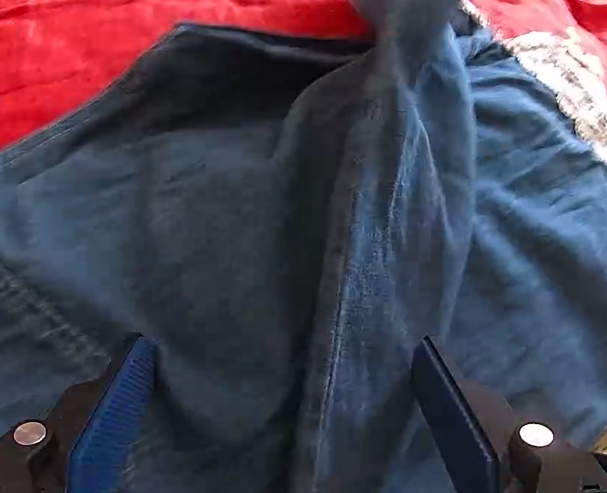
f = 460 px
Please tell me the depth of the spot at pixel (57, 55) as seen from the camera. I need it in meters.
It's roughly 0.19m from the lens.
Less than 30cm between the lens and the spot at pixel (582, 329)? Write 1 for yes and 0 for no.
1
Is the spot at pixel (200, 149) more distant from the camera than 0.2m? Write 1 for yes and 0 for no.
0
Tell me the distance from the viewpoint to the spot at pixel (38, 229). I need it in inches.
5in from the camera.
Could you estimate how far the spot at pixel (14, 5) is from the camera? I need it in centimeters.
Roughly 20cm.
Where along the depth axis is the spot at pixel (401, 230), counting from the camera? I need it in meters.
Maybe 0.14m.
